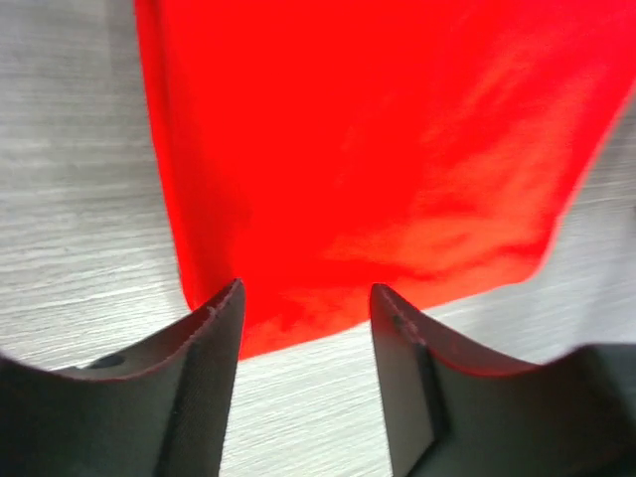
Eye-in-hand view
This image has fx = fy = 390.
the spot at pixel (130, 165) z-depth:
0.159 metres
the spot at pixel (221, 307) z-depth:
0.112 metres
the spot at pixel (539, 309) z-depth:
0.367 metres
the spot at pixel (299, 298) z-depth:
0.201 metres
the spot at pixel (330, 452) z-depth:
0.319 metres
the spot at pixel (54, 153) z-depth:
0.145 metres
